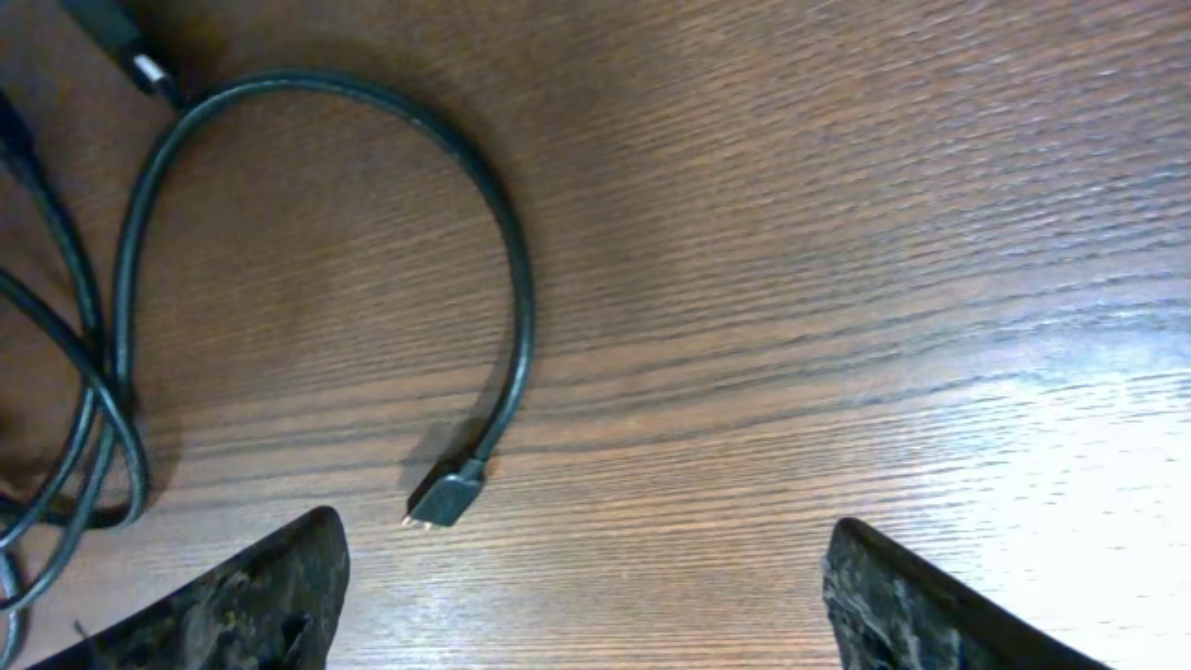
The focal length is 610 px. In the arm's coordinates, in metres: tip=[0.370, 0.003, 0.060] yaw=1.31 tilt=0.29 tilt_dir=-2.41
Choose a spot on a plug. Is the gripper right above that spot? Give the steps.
Plug: pixel (449, 490)
Spot straight below the gripper: (656, 394)
Gap right in the picture ≈ -0.059 m
Gap up in the picture ≈ -0.033 m
Picture right, in the arm's axes = (cos(yaw), sin(yaw)) = (cos(1.31), sin(1.31)) = (0.258, 0.966)
Picture up, in the arm's axes = (-sin(yaw), cos(yaw)) = (-0.966, 0.258)
Move = gap right × picture right + gap up × picture up = -0.059 × (0.258, 0.966) + (-0.033) × (-0.966, 0.258) = (0.017, -0.066) m
Goal = tip + move = (0.370, 0.003) + (0.017, -0.066) = (0.387, -0.063) m
Length of the move = √(0.017² + (-0.066)²) = 0.068 m
Lined up (within 0.02 m)? 0.068 ≥ 0.02, so no
